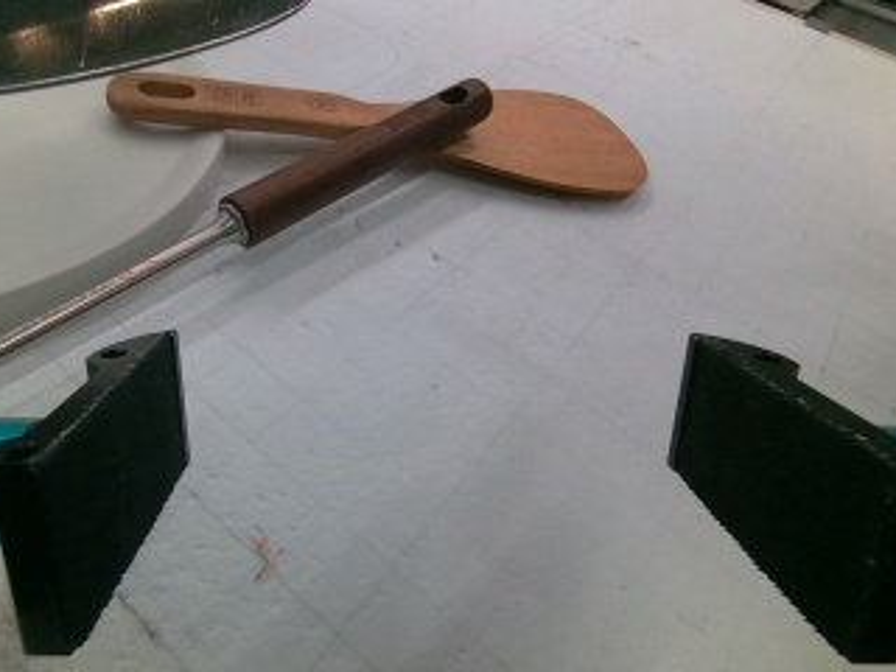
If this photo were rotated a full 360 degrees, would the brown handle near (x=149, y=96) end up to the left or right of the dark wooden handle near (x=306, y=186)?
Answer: Left
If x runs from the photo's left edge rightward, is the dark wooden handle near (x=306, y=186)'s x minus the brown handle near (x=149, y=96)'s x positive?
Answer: Yes
